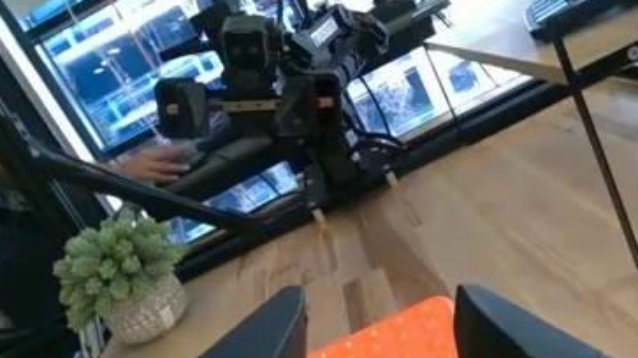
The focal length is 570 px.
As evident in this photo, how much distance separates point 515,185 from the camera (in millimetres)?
566

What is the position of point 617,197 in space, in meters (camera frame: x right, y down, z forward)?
(0.184, 0.011, 0.345)

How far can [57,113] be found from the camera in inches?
136.20

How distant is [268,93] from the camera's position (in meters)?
0.60

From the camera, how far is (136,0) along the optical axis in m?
3.51

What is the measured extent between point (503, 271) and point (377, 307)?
11.0cm

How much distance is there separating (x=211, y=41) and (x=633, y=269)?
0.48 meters

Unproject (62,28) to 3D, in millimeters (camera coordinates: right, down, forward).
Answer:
(-1517, -886, 3470)

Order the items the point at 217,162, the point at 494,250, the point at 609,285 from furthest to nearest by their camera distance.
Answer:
the point at 217,162, the point at 494,250, the point at 609,285

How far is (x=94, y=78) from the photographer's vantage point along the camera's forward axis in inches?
140.27

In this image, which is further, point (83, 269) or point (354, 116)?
point (354, 116)

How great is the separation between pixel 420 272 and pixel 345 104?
319mm

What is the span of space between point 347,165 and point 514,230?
30.0cm

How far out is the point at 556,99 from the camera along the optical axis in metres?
0.73

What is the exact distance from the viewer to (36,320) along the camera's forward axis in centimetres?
86.3

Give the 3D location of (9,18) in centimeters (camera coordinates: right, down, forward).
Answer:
(-178.7, -92.6, 339.5)

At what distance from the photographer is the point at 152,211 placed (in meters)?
0.76

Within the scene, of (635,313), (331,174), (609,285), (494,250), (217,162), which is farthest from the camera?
(217,162)

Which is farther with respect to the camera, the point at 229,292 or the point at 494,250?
the point at 229,292

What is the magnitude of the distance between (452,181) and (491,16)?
182 mm

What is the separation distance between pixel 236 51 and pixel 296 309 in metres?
0.53

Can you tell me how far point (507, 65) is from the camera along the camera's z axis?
0.43 meters

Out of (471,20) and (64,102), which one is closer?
(471,20)
